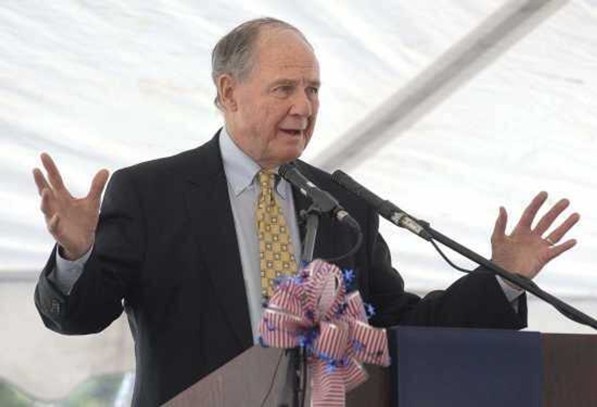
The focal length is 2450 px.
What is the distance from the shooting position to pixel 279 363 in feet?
12.5

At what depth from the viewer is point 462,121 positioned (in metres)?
8.67

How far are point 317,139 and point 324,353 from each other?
15.8 ft

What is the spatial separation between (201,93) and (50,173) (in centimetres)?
342

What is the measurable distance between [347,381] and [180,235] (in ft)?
6.54

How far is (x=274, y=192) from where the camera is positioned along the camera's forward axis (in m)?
6.00

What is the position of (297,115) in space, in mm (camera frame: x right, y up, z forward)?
(-2, 209, 5797)

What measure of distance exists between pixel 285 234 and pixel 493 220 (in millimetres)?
3533

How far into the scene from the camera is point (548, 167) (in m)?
9.05

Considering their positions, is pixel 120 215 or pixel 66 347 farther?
pixel 66 347

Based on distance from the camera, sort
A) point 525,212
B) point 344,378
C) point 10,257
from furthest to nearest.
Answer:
point 10,257, point 525,212, point 344,378

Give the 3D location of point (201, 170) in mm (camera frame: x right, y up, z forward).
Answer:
(-235, 80, 5953)

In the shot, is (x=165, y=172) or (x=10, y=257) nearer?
(x=165, y=172)

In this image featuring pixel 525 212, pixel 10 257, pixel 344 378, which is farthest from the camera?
pixel 10 257

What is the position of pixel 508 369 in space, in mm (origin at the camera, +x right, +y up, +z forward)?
(354, -281, 4137)

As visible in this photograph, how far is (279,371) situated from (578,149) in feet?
17.5

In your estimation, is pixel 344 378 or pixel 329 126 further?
pixel 329 126

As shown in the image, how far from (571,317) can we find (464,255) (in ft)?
0.82

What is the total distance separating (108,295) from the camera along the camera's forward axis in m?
5.34

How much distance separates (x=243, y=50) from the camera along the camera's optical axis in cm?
614

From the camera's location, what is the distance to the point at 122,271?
5.49 m

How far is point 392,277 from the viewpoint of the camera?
6.09 meters

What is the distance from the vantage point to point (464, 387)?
4031 mm
